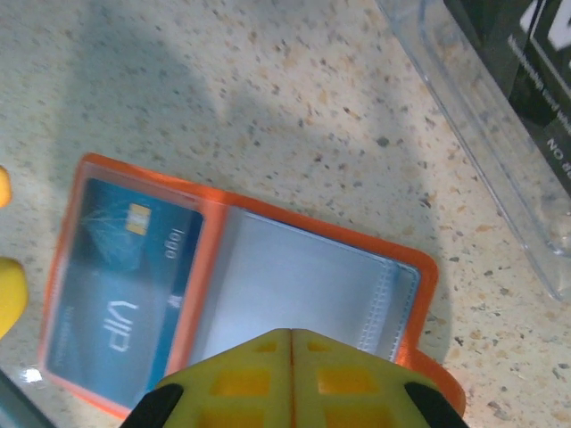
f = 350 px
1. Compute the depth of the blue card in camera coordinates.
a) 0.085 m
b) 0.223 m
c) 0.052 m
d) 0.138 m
d
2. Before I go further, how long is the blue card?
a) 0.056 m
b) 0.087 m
b
